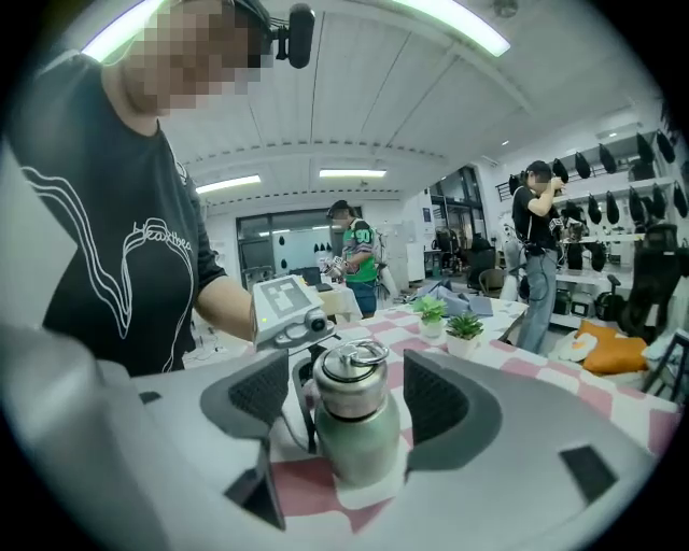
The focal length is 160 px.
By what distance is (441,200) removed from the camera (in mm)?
4649

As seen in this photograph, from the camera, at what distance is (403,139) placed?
6.796ft

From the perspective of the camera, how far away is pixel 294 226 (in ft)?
13.88

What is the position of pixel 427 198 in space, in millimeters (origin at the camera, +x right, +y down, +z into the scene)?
(2672, -2370, 4554)

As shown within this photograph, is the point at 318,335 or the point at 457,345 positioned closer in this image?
the point at 318,335

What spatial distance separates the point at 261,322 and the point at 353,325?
0.38 metres

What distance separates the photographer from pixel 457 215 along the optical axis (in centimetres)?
476.9

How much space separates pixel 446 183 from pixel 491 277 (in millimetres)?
4615

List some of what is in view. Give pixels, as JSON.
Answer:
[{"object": "steel lid", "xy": [350, 380]}]

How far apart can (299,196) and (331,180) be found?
1.01 metres

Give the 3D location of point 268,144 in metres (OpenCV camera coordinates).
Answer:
(-1.095, -1.878, 1.882)

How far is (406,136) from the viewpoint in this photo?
198.8cm

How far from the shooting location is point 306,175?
3.01 meters

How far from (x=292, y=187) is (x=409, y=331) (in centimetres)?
393.8

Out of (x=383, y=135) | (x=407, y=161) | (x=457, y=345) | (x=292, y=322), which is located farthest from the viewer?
(x=407, y=161)

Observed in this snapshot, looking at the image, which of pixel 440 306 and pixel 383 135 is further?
pixel 383 135

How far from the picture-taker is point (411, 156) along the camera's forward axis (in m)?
2.41

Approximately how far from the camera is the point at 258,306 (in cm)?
17.0
